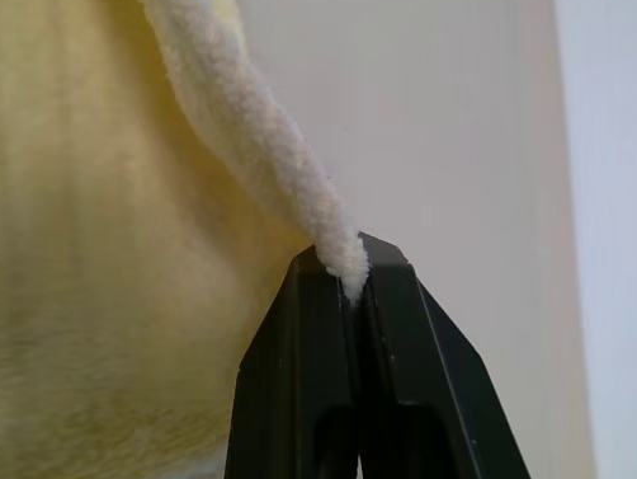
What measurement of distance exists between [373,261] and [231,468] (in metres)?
0.034

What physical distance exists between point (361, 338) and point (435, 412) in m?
0.015

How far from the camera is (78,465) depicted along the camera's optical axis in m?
0.078

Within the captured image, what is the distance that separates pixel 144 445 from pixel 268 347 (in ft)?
0.104

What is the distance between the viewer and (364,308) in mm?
71

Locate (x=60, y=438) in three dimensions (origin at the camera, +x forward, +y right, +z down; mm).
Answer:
(79, -42, 32)

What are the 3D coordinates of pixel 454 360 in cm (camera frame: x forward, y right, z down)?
(6.7, 1.8, 1.6)

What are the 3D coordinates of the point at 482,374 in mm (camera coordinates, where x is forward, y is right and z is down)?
(68, 22, 18)

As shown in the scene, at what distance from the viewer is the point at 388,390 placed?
0.061 meters

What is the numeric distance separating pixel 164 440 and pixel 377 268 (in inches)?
1.72

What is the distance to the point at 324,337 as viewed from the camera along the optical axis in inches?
2.54

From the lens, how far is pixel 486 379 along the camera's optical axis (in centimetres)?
6.7

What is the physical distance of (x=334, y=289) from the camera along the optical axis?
7.0 cm

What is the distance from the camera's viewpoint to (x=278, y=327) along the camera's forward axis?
0.067 m

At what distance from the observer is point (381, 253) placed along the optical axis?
0.077 meters

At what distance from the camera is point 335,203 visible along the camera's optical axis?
0.078 meters
